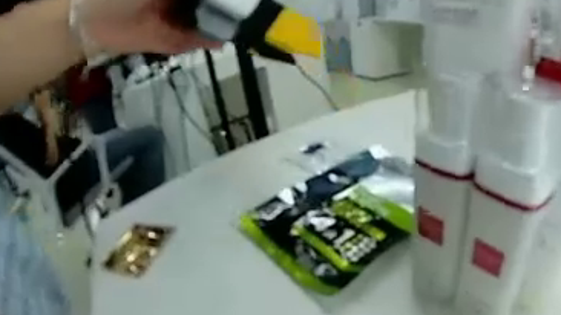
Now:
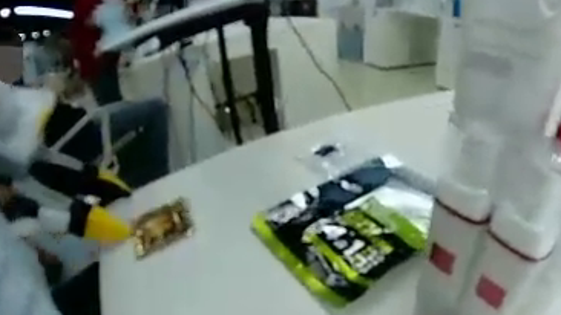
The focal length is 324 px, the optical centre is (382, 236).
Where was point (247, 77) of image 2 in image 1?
[237, 96]
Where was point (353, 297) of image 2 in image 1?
[342, 284]
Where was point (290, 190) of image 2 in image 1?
[277, 188]
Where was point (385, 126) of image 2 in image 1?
[372, 121]
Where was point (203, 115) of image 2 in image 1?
[198, 139]
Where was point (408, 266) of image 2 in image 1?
[400, 249]
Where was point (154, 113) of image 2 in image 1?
[149, 141]
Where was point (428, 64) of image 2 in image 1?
[418, 71]
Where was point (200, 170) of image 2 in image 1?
[185, 180]
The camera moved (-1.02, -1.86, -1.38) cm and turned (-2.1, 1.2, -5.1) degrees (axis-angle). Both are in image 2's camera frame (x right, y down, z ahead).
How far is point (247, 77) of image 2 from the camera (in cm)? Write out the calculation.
Match in image 1: (237, 96)
Lens distortion: too large to triangulate
Depth ≈ 165.9 cm
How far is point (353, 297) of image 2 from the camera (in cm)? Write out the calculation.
Match in image 1: (342, 284)
Lens distortion: small
Corrected for the turn = (342, 284) rotated by (2.1, -1.2, 5.1) degrees = (332, 268)
Shift in y = 268 - 297 = -29 px
Pixels from centre = 268 - 236 = 32 px
Depth = (focal length × move down - pixels from centre × move ahead) / shift = (324 × (-1.86) - 32 × (-1.38)) / (-29) = (-602.64 - (-44.16)) / (-29) = -558.48 / (-29) = 19.3 cm
